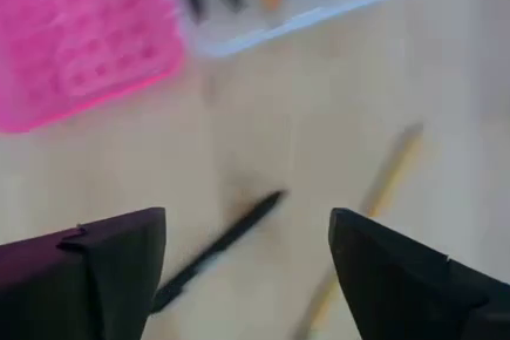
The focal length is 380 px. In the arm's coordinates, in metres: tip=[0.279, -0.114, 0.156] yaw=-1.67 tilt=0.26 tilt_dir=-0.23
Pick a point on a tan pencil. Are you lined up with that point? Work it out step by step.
Tan pencil: at (393, 176)
Where the gripper would land: (209, 166)
Gap right in the image ≈ 0.132 m
Gap up in the image ≈ -0.009 m
Image right, in the arm's axes = (cos(yaw), sin(yaw)) = (cos(-1.67), sin(-1.67)) = (-0.099, -0.995)
Image up, in the arm's axes = (-sin(yaw), cos(yaw)) = (0.995, -0.099)
Move = gap right × image right + gap up × image up = 0.132 × (-0.099, -0.995) + (-0.009) × (0.995, -0.099) = (-0.022, -0.130) m
Goal = tip + move = (0.279, -0.114) + (-0.022, -0.130) = (0.257, -0.244) m
Length of the move = √((-0.022)² + (-0.130)²) = 0.132 m
Lined up (within 0.02 m)? 0.132 ≥ 0.02, so no
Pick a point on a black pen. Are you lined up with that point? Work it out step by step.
Black pen: at (223, 243)
Where the gripper would land: (209, 166)
Gap right in the image ≈ 0.011 m
Gap up in the image ≈ -0.056 m
Image right, in the arm's axes = (cos(yaw), sin(yaw)) = (cos(-1.67), sin(-1.67)) = (-0.099, -0.995)
Image up, in the arm's axes = (-sin(yaw), cos(yaw)) = (0.995, -0.099)
Move = gap right × image right + gap up × image up = 0.011 × (-0.099, -0.995) + (-0.056) × (0.995, -0.099) = (-0.057, -0.005) m
Goal = tip + move = (0.279, -0.114) + (-0.057, -0.005) = (0.222, -0.119) m
Length of the move = √((-0.057)² + (-0.005)²) = 0.057 m
Lined up (within 0.02 m)? 0.057 ≥ 0.02, so no
